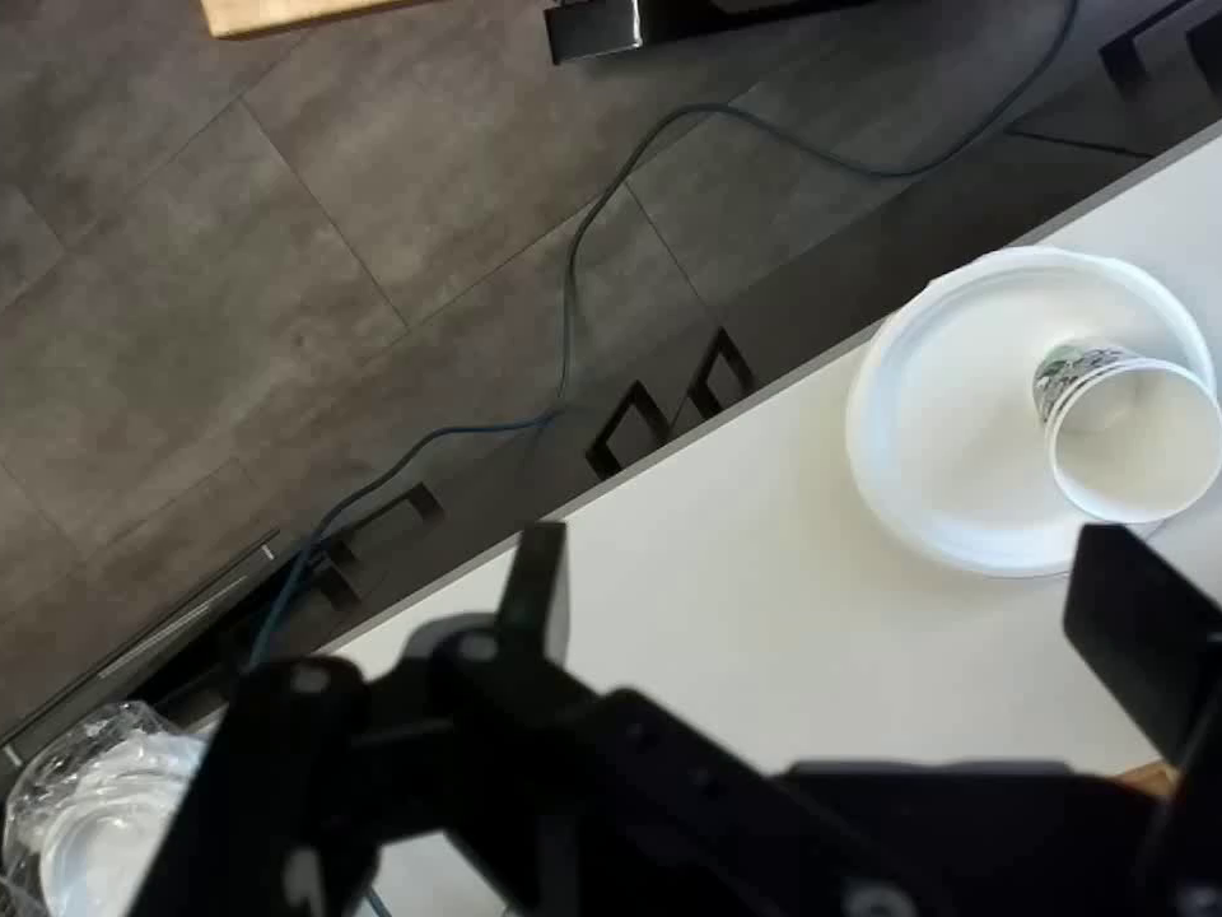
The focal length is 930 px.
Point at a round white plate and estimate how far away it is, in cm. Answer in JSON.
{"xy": [945, 431], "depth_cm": 63.0}
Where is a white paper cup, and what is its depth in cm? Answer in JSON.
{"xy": [1130, 415], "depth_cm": 58.5}
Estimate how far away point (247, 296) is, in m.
1.656
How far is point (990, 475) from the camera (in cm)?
63.4
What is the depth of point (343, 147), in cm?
152.5
